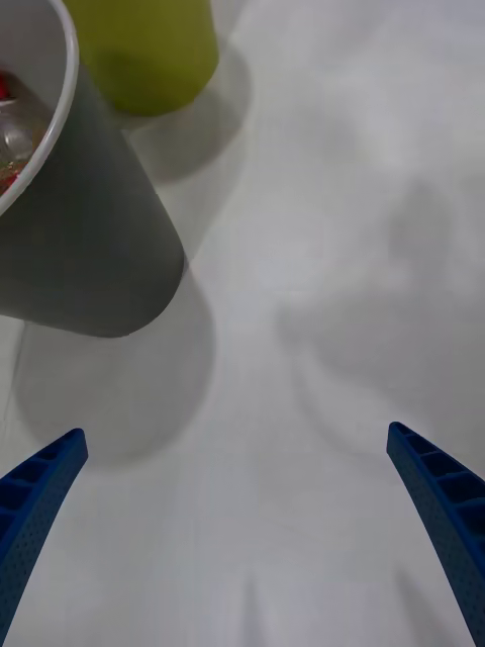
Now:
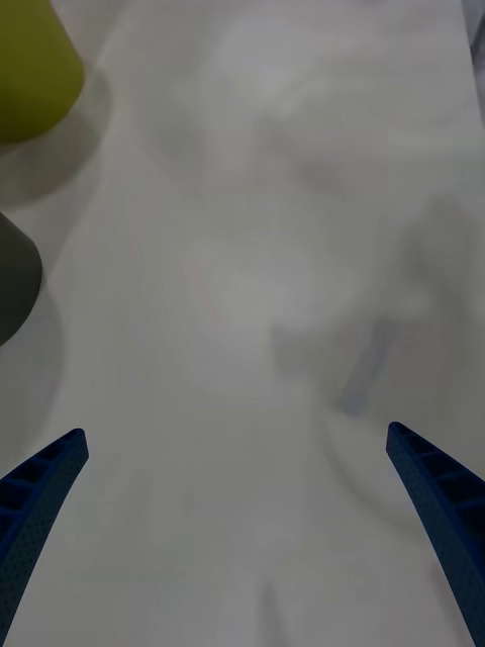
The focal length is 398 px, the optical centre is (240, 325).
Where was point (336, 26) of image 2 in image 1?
out of view
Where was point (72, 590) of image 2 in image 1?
[233, 565]
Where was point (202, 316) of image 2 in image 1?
[361, 317]
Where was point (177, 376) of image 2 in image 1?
[336, 373]
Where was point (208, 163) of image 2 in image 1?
[361, 161]
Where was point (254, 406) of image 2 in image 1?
[417, 409]
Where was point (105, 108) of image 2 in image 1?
[244, 90]
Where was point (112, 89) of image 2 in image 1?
[250, 70]
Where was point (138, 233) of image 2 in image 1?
[288, 225]
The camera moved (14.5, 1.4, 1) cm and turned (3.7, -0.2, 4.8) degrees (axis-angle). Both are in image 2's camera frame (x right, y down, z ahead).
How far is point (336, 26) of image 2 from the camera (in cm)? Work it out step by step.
Match in image 1: out of view, so can't triangulate
Estimated depth: about 42.2 cm
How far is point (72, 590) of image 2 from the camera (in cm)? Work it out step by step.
Match in image 1: (233, 565)
Lens distortion: small
Corrected for the turn = (233, 565) rotated by (-3.7, 0.2, -4.8) degrees = (256, 601)
Disparity in x = 256 - 72 = 184 px
Pixels from centre = 256 - 240 = 16 px
Depth = (focal length * move right - pixels from centre * move ahead) / disparity = (398 * 14.5 - 16 * 1) / 184 = (5771 - 16) / 184 = 5755 / 184 = 31.3 cm
